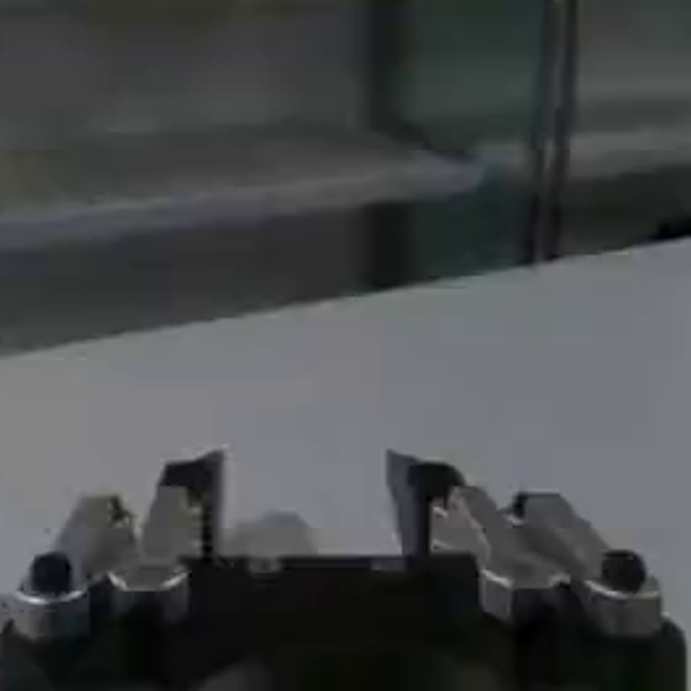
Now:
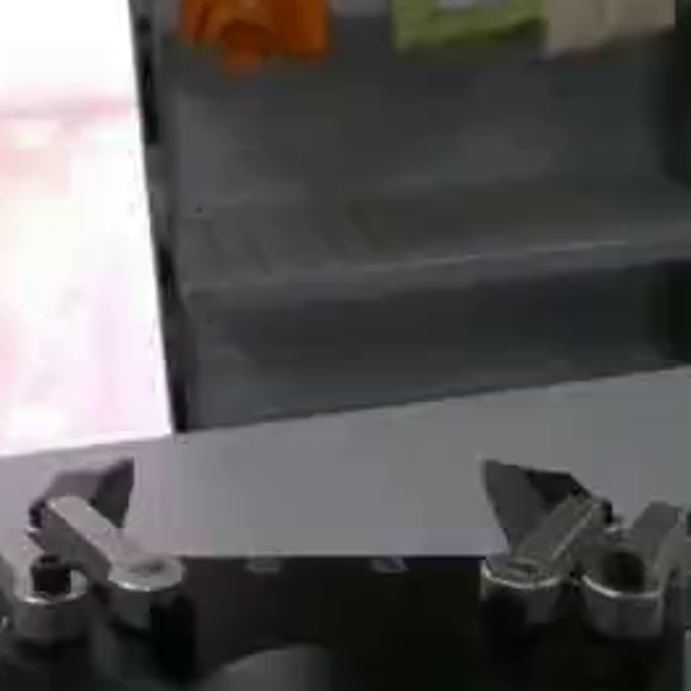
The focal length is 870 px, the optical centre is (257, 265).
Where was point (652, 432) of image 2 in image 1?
[292, 369]
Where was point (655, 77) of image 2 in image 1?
[357, 28]
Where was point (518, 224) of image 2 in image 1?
[221, 168]
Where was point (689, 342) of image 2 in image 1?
[388, 284]
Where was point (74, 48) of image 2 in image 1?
out of view
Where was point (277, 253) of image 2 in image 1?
out of view
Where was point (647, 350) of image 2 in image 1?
[352, 293]
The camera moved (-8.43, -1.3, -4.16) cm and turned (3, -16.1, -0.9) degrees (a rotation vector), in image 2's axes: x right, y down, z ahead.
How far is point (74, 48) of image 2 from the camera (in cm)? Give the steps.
In image 1: out of view, so can't triangulate
Depth by eye ≈ 161.2 cm
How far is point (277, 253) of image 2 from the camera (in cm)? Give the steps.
In image 1: out of view, so can't triangulate
Depth by eye ≈ 126.6 cm
